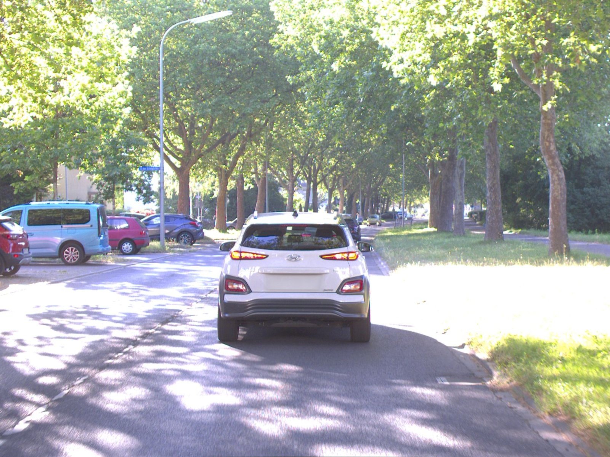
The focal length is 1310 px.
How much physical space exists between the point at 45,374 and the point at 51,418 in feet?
9.29

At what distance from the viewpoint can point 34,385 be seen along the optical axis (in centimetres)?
1184

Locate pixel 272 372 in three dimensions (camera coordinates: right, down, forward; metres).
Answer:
(-0.31, 1.40, 12.76)

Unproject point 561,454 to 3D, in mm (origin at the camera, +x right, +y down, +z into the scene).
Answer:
(1620, 1422, 8259)

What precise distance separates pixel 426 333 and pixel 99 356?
474cm

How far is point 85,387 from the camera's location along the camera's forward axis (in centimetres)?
1178

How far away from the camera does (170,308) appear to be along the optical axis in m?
21.4

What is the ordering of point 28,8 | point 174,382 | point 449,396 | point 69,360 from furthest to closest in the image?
1. point 28,8
2. point 69,360
3. point 174,382
4. point 449,396

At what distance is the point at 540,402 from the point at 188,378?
140 inches

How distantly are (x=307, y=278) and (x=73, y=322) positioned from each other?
540 centimetres

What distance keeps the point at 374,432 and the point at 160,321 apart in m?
9.98

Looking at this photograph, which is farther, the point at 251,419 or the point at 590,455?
the point at 251,419

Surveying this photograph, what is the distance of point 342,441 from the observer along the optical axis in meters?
8.87

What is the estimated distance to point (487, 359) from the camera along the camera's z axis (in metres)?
13.6

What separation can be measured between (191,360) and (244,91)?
177ft

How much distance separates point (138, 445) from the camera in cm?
866

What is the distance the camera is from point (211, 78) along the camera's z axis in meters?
63.9

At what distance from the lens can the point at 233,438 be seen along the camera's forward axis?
8909 mm

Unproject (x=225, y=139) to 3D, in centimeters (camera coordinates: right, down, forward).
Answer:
(-459, -510, 7542)

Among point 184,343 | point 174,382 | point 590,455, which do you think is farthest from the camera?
point 184,343

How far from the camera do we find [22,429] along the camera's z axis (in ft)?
30.8

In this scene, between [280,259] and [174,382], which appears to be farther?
[280,259]

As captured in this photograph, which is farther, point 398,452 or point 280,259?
point 280,259
